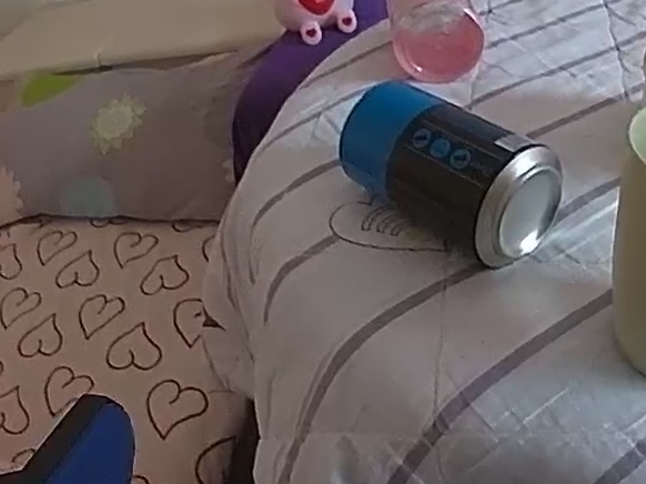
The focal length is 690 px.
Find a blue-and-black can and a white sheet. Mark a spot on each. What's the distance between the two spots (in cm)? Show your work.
Blue-and-black can: pixel (446, 173), depth ≈ 32.7 cm
White sheet: pixel (27, 295), depth ≈ 103.0 cm
Difference across the image ≈ 69.1 cm
Depth difference = 103.0 − 32.7 = 70.3 cm
Total distance = √(difference across the image² + depth difference²) = √(69.1² + 70.3²) = 98.6 cm
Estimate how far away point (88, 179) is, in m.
1.144
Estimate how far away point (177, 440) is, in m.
0.783
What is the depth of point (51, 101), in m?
1.234
